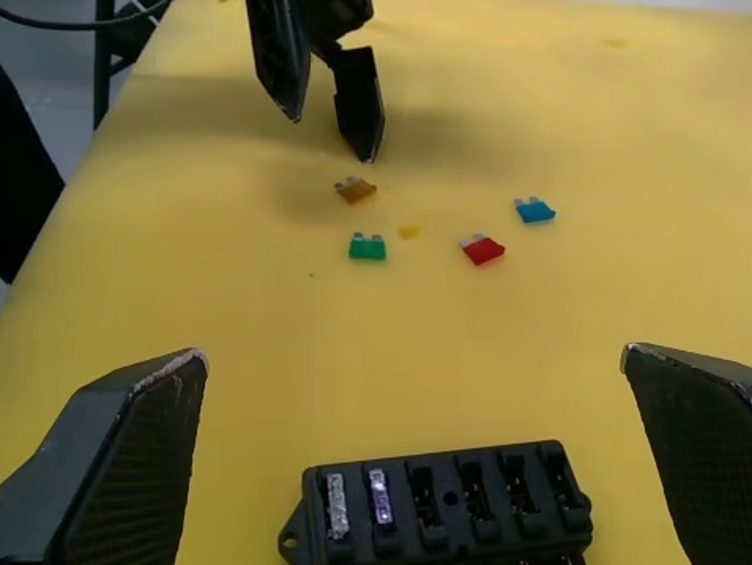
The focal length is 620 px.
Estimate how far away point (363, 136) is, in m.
0.361
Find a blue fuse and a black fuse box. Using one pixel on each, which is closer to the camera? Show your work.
Blue fuse: at (535, 212), depth ≈ 34.5 cm
Black fuse box: at (409, 532), depth ≈ 19.8 cm
Depths: 19.8 < 34.5
Closer to the camera: black fuse box
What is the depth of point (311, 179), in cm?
34.9
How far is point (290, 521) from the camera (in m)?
0.211
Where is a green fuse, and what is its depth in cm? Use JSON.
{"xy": [366, 248], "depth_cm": 31.4}
